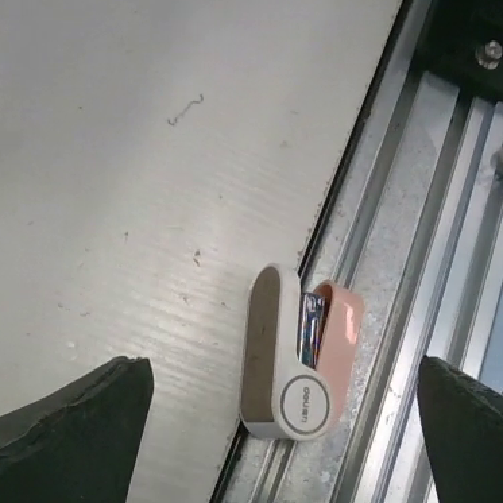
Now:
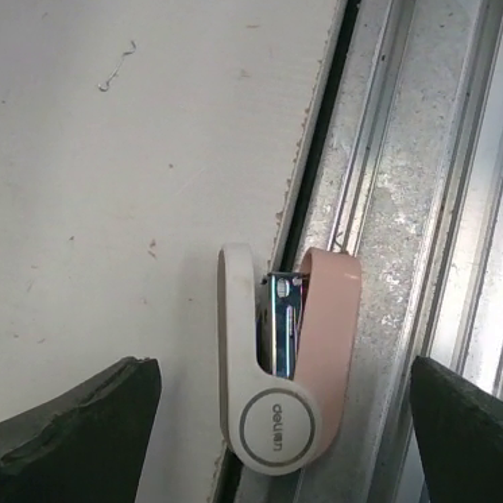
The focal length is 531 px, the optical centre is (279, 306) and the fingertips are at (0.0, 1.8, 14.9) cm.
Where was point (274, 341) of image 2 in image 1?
[302, 342]
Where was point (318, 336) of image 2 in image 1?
[333, 343]
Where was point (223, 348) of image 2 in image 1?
[259, 342]
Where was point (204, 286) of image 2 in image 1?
[236, 295]
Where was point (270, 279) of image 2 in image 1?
[302, 297]
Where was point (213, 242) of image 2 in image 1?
[248, 262]
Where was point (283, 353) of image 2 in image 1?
[308, 352]
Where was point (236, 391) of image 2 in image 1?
[280, 373]
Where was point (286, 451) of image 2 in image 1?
[310, 423]
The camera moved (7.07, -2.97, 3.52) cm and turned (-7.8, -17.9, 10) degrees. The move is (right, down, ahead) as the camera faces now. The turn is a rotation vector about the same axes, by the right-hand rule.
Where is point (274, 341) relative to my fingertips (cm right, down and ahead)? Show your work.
Same point in image 1: (302, 342)
Lens distortion: small
Corrected for the turn = (302, 342) rotated by (7.8, 17.9, -10) degrees = (476, 249)
Parallax in x = 476 - 274 = 202 px
Pixels from centre = 476 - 279 = 197 px
Depth = (focal length * move right - pixels from centre * move ahead) / parallax = (531 * 7.07 - 197 * 3.52) / 202 = (3754.17 - 693.44) / 202 = 3060.73 / 202 = 15.2 cm
Right of the camera = (x - centre x) * depth / focal length = (274 - 279) * 15.2 / 531 = -0.1 cm
Down from the camera = (y - centre y) * depth / focal length = (341 - 306) * 15.2 / 531 = 1.0 cm
From the fingertips = (right, down, depth) - fingertips = (-0.1, 1.0, 15.2) - (0.0, 1.8, 14.9) = (-0.1, -0.8, 0.3) cm
If I closed now, would that point be between the fingertips? maybe
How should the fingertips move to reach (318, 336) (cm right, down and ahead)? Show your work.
Same point in image 1: (333, 343)
Lens distortion: small
Corrected for the turn = (333, 343) rotated by (7.8, 17.9, -10) degrees = (511, 244)
Parallax in x = 511 - 318 = 193 px
Pixels from centre = 511 - 279 = 232 px
Depth = (focal length * move right - pixels from centre * move ahead) / parallax = (531 * 7.07 - 232 * 3.52) / 193 = (3754.17 - 816.64) / 193 = 2937.53 / 193 = 15.2 cm
Right of the camera = (x - centre x) * depth / focal length = (318 - 279) * 15.2 / 531 = 1.1 cm
Down from the camera = (y - centre y) * depth / focal length = (336 - 306) * 15.2 / 531 = 0.9 cm
From the fingertips = (right, down, depth) - fingertips = (1.1, 0.9, 15.2) - (0.0, 1.8, 14.9) = (1.1, -0.9, 0.3) cm
If I closed now, would that point be between the fingertips? maybe
